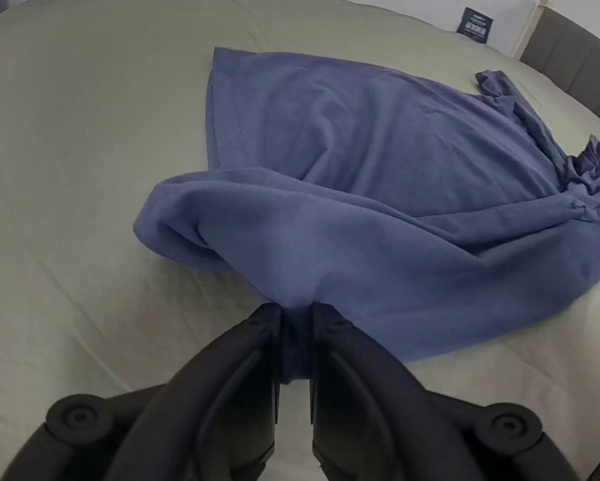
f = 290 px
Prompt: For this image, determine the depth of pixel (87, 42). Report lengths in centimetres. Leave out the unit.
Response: 26.8

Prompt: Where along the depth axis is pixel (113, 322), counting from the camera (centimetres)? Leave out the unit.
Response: 12.9

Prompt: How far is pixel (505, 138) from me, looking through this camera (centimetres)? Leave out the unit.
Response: 29.5

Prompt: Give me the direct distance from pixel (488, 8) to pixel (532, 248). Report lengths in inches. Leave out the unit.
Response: 48.7

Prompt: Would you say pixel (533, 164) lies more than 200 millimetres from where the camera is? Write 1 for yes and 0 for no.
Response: 1

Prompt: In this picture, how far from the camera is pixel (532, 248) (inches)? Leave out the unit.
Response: 7.5

